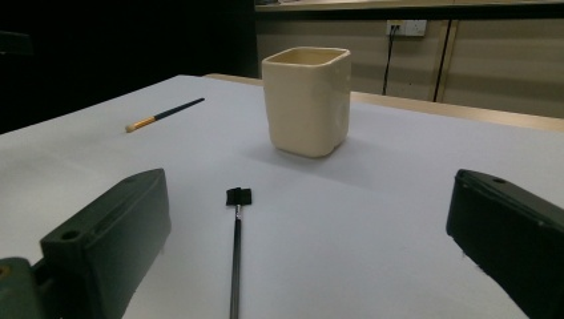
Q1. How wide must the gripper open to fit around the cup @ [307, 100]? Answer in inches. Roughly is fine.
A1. I'd estimate 4 inches.

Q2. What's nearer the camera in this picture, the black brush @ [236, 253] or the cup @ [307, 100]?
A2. The black brush is nearer.

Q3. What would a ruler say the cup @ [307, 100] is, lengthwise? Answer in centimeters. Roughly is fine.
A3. Roughly 14 centimeters.

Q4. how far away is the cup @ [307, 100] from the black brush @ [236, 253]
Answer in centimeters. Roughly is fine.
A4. I get 16 centimeters.

